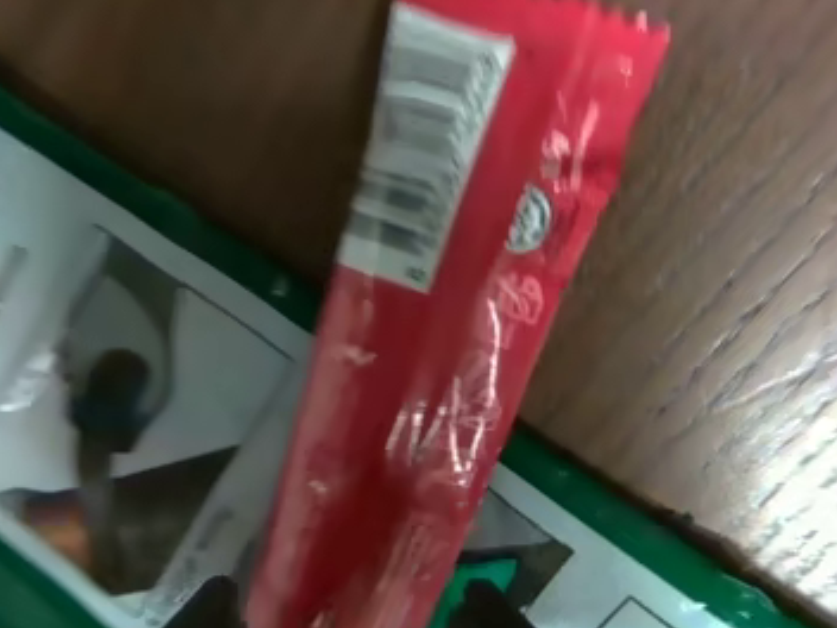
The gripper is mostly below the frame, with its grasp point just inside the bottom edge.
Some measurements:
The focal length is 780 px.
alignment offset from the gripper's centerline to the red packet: 2.2 cm right, 6.2 cm up.
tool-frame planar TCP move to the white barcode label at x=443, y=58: 1.3 cm right, 6.2 cm up.
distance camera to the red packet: 9.1 cm.
